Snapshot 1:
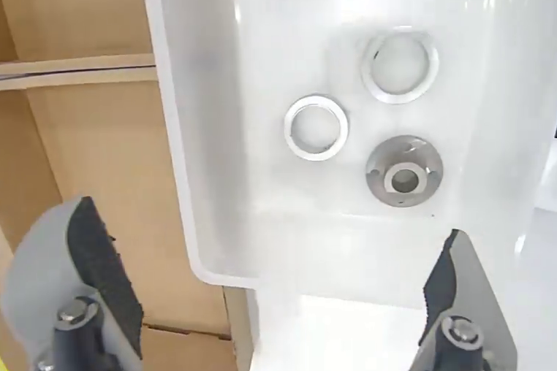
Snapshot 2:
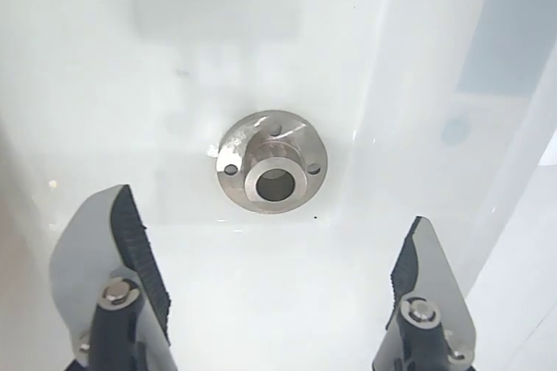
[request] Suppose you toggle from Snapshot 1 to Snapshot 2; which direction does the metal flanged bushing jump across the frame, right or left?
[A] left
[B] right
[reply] A
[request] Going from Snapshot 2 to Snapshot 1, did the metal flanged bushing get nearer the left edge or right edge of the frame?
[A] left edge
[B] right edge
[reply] B
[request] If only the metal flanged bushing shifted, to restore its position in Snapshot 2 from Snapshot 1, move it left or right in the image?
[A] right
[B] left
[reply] B
